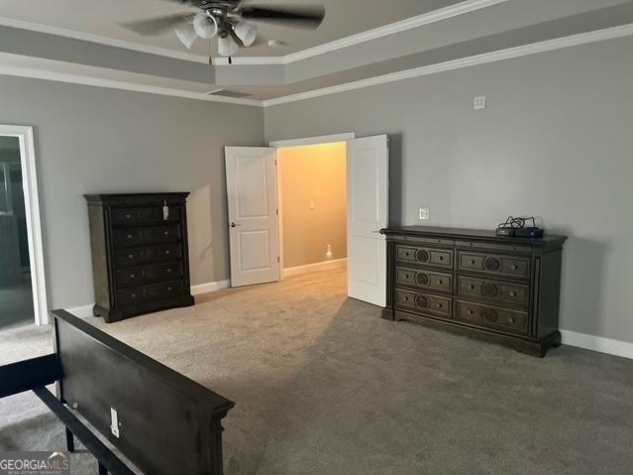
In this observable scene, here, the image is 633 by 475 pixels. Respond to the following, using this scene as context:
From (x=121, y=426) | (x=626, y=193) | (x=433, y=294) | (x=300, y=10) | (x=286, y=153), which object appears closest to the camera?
(x=121, y=426)

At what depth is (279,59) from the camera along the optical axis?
532cm

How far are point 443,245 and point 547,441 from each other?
2.04 m

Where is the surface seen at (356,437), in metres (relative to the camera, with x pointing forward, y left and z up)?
(2.68, -0.23, -1.16)

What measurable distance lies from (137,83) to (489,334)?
462 centimetres

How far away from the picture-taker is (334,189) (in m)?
7.73

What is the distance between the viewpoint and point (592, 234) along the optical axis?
3.87m

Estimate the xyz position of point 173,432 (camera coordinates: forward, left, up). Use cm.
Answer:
(184, 57, -78)

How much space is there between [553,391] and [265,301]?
3368 mm

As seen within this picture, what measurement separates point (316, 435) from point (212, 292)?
12.6ft

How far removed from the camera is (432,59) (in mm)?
4449

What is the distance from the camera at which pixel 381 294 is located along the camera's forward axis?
534 cm

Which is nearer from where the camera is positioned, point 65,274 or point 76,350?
point 76,350

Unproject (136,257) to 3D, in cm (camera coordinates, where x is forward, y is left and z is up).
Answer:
(506, 198, -22)

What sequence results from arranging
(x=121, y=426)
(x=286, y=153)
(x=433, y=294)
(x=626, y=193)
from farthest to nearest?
1. (x=286, y=153)
2. (x=433, y=294)
3. (x=626, y=193)
4. (x=121, y=426)

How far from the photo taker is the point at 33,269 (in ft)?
15.8

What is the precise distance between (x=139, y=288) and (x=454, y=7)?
4146mm

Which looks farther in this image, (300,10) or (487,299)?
(487,299)

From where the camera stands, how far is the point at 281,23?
291cm

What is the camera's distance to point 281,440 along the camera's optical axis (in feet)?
8.74

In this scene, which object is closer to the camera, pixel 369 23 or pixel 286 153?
pixel 369 23

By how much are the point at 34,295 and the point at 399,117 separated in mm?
4371

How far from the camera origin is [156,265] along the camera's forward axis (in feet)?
17.1
